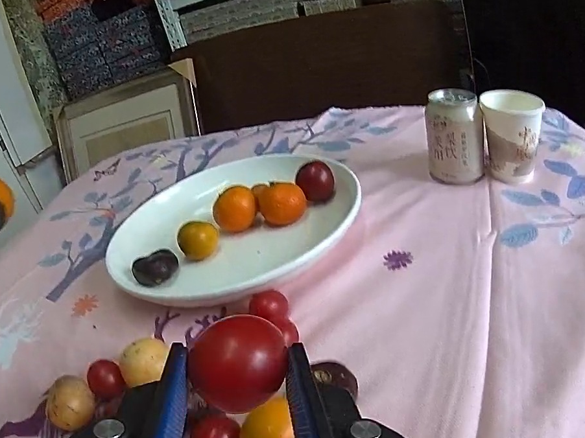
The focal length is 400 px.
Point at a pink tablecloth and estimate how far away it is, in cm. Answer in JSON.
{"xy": [528, 332], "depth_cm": 20.9}
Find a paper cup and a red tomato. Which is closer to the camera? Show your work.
Paper cup: pixel (512, 135), depth ≈ 30.9 cm
Red tomato: pixel (238, 362), depth ≈ 10.9 cm
Comparison: 10.9 < 30.9
Closer: red tomato
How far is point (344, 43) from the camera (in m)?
1.007
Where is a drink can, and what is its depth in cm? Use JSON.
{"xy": [454, 137], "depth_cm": 34.5}
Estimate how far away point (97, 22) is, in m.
1.293
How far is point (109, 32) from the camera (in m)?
1.298
